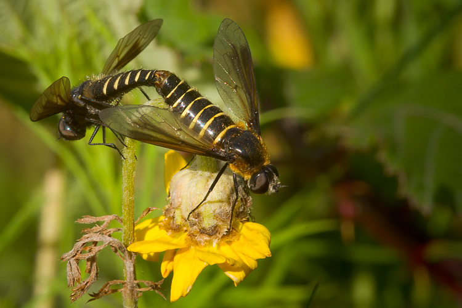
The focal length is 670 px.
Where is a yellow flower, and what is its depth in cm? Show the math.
Location: (202, 233)
Edges: (135, 235), (267, 230)
Span in the image = √((267 − 135)² + (235 − 230)²) = 132 px
Real span ≈ 1.3 cm
Depth = focal length × real span ÷ span in the image = 670 × 1.3 ÷ 132 = 6.6 cm
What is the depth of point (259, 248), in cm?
6.2
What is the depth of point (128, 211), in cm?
6.0
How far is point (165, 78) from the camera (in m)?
0.070
